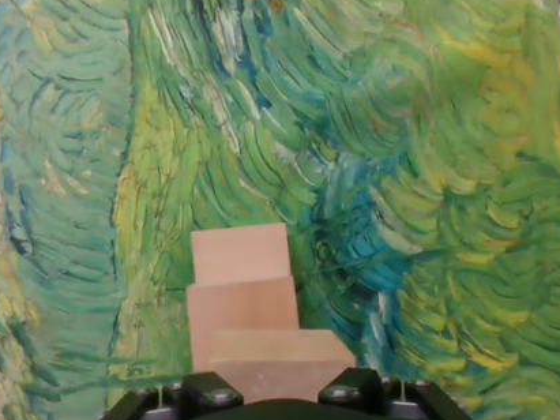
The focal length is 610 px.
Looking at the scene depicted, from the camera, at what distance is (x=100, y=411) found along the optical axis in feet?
1.420

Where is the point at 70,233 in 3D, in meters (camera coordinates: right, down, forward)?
(-0.149, 0.017, 0.440)

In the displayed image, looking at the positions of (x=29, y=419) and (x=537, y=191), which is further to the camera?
(x=537, y=191)

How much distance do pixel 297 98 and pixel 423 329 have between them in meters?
0.193

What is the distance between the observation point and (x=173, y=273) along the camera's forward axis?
442 millimetres

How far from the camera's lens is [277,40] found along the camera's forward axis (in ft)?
1.497

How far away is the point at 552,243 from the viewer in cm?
46.0

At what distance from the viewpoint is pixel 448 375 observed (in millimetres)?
450

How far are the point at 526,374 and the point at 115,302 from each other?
0.304 meters

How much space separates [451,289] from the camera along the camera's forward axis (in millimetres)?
454

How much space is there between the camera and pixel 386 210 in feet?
1.492

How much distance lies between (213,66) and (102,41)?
8.1cm

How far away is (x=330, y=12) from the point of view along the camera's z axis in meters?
0.459

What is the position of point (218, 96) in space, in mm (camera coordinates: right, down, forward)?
(-45, -83, 451)

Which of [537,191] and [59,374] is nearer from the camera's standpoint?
[59,374]

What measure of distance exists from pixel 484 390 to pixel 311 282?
0.150 m

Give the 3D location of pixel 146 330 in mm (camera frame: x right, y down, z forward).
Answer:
(-94, 85, 438)

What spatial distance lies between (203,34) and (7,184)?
0.176 metres

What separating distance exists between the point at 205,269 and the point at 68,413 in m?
0.152

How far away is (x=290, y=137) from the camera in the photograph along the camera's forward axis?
448 millimetres
